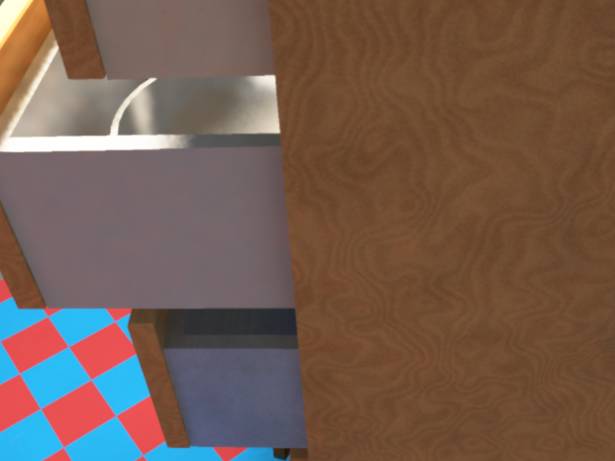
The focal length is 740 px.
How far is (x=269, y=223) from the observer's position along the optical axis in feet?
0.91

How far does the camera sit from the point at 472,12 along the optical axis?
0.678 feet

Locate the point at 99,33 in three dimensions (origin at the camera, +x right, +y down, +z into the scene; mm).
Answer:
(-64, -61, 228)

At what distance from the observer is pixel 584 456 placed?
14.13 inches

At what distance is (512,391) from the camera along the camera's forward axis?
32.5 cm

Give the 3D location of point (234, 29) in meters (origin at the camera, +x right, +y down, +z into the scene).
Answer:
(-0.022, -0.061, 0.225)

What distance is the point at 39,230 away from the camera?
0.29 m

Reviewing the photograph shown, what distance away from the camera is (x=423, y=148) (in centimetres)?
23.8

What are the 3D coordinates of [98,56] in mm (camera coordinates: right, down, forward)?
(-65, -54, 231)

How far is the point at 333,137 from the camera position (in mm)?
236

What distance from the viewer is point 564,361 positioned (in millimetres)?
309

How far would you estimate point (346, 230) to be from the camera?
0.26 m

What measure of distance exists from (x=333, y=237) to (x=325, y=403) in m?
0.10
